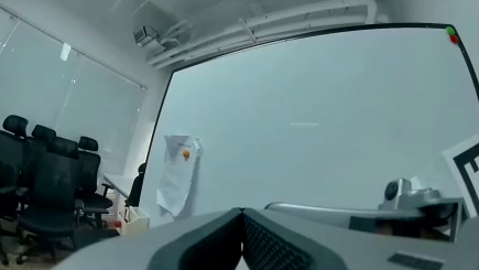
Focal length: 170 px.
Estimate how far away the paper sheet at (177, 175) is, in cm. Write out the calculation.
True span: about 29.1 cm
Edge pixels: (172, 214), (184, 135)
Span in pixels = sqrt((184 - 172)^2 + (214 - 135)^2) = 80 px
Depth = focal length * true span / span in pixels = 170 * 29.1 / 80 = 61.8 cm
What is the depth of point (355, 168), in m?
0.317
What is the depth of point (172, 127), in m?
0.684
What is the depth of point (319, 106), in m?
0.399
